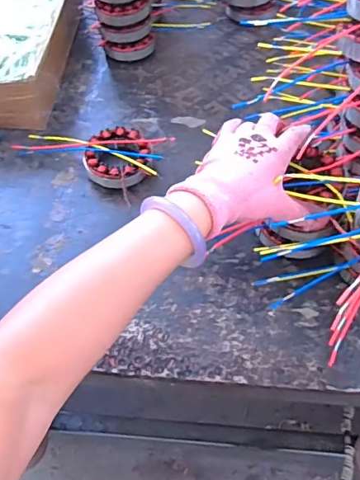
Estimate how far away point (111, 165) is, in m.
0.597
